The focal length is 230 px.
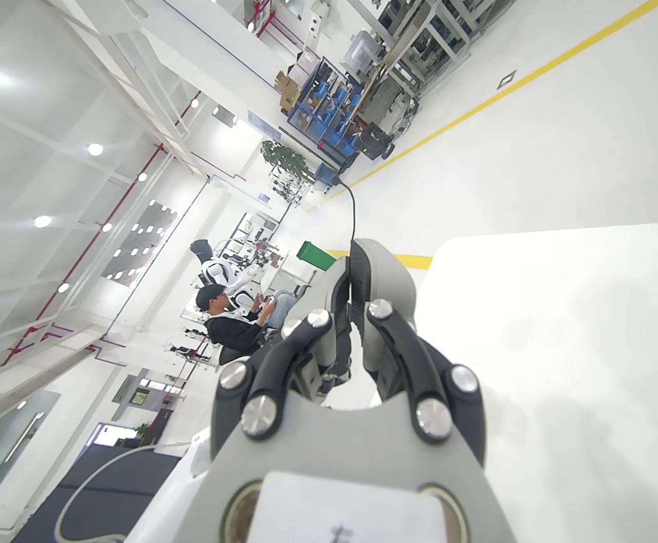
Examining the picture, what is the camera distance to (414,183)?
7.578 feet

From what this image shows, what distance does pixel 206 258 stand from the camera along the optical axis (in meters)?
2.495

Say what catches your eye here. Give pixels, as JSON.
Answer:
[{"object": "zip tie", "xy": [353, 210]}]

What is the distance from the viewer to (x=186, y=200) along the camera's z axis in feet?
20.545

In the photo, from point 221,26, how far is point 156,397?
25.428ft

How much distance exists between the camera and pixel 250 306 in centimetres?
245.9

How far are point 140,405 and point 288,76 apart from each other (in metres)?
7.682

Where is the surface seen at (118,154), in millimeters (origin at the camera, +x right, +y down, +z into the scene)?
(-5043, -2177, 5016)

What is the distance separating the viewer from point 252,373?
72mm

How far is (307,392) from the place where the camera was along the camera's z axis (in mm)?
80

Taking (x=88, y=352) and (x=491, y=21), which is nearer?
(x=491, y=21)

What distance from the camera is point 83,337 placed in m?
5.317

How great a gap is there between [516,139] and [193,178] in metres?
7.357

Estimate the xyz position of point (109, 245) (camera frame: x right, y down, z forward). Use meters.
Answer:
(-5.747, -0.213, 5.497)

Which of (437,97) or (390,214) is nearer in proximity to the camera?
(390,214)

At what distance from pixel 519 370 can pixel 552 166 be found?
53.43 inches

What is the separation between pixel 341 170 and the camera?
17.218 feet

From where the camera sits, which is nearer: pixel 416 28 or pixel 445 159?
pixel 445 159
